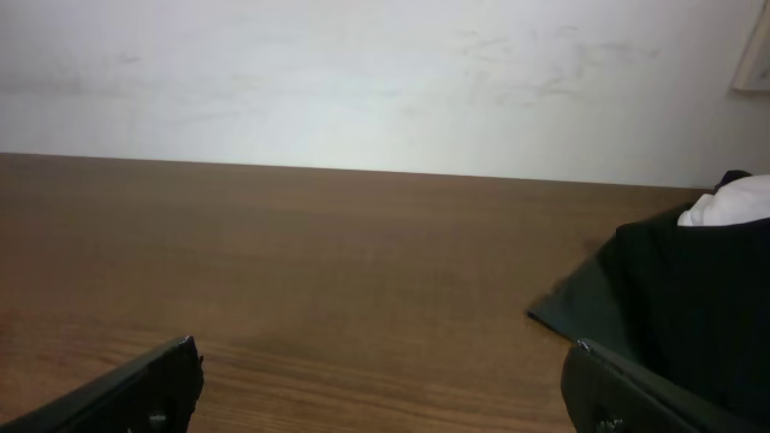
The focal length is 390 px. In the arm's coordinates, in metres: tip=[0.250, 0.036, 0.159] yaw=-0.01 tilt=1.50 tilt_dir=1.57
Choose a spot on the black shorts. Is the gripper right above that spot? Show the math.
Black shorts: pixel (710, 314)
Where the gripper would land: below the image
Offset right in the image ≈ 0.270 m
Offset up in the image ≈ 0.180 m
Image right, in the arm's axes = (cos(yaw), sin(yaw)) = (cos(-0.01), sin(-0.01)) = (1.000, -0.010)
Image up, in the arm's axes = (-sin(yaw), cos(yaw)) = (0.010, 1.000)
Move = offset right × image right + offset up × image up = 0.270 × (1.000, -0.010) + 0.180 × (0.010, 1.000) = (0.272, 0.177) m
Target = tip + move = (0.250, 0.036) + (0.272, 0.177) = (0.522, 0.213) m
Length of the move = √(0.272² + 0.177²) = 0.325 m
Lined up (within 0.02 m)? 0.325 ≥ 0.02, so no
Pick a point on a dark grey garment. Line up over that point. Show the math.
Dark grey garment: pixel (578, 300)
Where the gripper would land: below the image
Offset right in the image ≈ 0.178 m
Offset up in the image ≈ 0.214 m
Image right, in the arm's axes = (cos(yaw), sin(yaw)) = (cos(-0.01), sin(-0.01)) = (1.000, -0.010)
Image up, in the arm's axes = (-sin(yaw), cos(yaw)) = (0.010, 1.000)
Move = offset right × image right + offset up × image up = 0.178 × (1.000, -0.010) + 0.214 × (0.010, 1.000) = (0.180, 0.212) m
Target = tip + move = (0.250, 0.036) + (0.180, 0.212) = (0.430, 0.248) m
Length of the move = √(0.180² + 0.212²) = 0.278 m
Lined up before moving (within 0.02 m)? 0.278 ≥ 0.02, so no
